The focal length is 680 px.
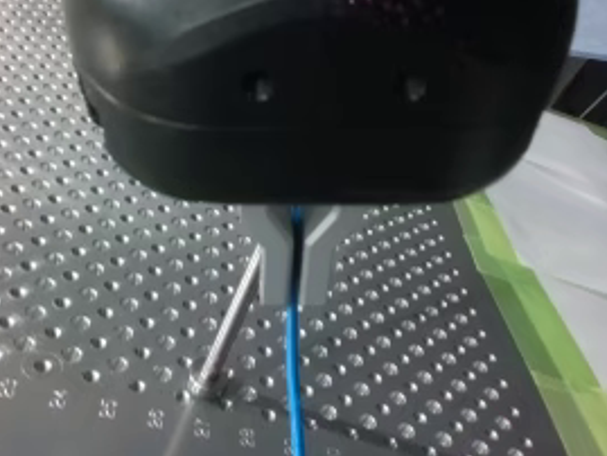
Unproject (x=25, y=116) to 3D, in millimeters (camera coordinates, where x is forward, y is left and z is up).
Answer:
(426, 176, 71)

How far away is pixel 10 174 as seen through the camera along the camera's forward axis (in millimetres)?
371

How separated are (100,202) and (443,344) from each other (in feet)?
0.69

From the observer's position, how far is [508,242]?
21.43 inches

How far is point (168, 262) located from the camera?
14.30 inches

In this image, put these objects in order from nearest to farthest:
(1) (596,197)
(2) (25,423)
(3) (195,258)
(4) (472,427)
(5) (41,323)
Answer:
1. (2) (25,423)
2. (5) (41,323)
3. (4) (472,427)
4. (3) (195,258)
5. (1) (596,197)

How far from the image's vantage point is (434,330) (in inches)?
16.06

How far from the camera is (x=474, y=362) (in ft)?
1.30

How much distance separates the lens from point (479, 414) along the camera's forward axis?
36.0cm

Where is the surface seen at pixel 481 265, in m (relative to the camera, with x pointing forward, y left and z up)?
(0.496, -0.125, -0.027)

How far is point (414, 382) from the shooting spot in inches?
14.17

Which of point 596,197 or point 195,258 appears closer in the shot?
point 195,258

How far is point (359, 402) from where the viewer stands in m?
0.33

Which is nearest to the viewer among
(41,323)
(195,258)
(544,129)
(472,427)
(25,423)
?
(25,423)

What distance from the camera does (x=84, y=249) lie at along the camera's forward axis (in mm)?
344

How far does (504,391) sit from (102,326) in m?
0.22

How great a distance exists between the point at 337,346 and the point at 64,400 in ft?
0.49

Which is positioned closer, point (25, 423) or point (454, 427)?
point (25, 423)

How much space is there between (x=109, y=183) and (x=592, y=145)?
2.272 feet

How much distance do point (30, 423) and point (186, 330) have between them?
0.09m

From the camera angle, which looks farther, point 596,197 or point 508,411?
point 596,197

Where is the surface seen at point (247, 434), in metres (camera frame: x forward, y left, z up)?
(0.289, 0.024, -0.088)

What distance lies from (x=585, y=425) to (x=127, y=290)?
25.9cm
